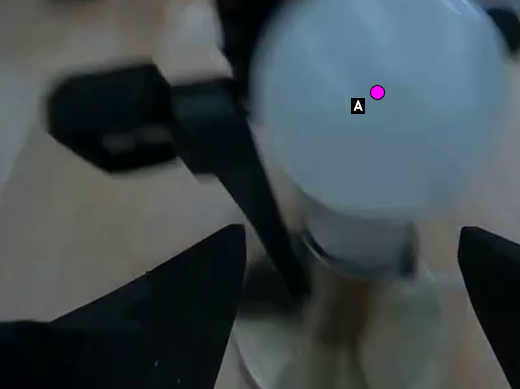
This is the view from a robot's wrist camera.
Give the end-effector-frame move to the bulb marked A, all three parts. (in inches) 0.1 inches to the right, 1.6 inches up, 0.5 inches back
